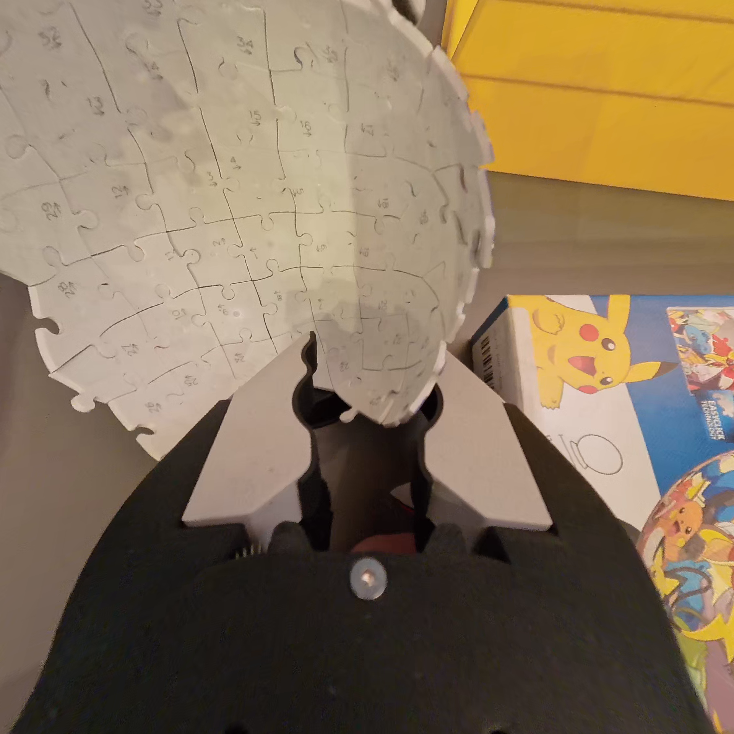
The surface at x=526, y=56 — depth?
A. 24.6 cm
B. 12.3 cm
B.
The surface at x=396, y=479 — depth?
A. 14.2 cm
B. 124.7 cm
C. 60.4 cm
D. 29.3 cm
A.
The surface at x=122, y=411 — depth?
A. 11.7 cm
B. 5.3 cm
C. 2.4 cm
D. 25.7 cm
A.
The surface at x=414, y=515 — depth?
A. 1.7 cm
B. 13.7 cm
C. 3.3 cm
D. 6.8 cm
B.
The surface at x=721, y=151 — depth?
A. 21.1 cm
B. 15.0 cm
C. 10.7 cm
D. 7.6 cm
B.
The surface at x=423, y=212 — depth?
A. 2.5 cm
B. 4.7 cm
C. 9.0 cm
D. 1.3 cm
C.
